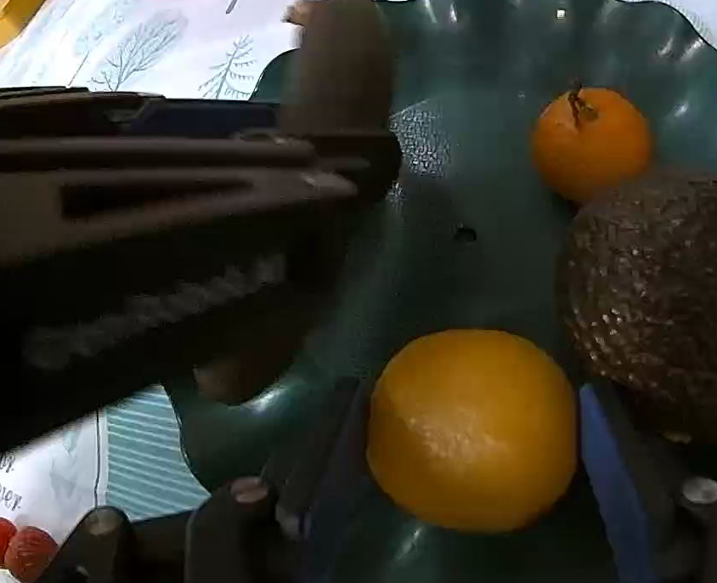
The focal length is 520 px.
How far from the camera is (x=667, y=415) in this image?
0.098m

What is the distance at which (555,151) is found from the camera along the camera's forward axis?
0.143 meters

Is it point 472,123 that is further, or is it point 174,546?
point 472,123

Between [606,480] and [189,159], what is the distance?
0.304 ft

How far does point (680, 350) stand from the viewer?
94 mm

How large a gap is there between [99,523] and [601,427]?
0.096 metres

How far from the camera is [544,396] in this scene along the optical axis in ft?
0.346

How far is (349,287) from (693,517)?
0.443ft

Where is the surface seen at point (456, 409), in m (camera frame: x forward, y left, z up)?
(0.106, -0.020, -0.025)

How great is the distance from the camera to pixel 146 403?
0.680 feet

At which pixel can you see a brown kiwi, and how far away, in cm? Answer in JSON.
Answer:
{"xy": [340, 59], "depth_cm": 12.3}

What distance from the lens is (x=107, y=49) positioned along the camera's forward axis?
14.13 inches

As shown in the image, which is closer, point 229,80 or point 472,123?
point 472,123

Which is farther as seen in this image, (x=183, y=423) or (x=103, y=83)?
(x=103, y=83)

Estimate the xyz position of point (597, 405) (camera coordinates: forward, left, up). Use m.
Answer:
(0.098, -0.048, -0.025)

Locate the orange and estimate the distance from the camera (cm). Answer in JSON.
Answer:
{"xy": [471, 430], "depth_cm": 10.3}

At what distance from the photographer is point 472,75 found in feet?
0.648

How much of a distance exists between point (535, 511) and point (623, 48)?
0.170m

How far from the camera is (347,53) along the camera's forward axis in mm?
123

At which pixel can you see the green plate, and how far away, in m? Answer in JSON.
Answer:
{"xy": [706, 103], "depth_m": 0.144}
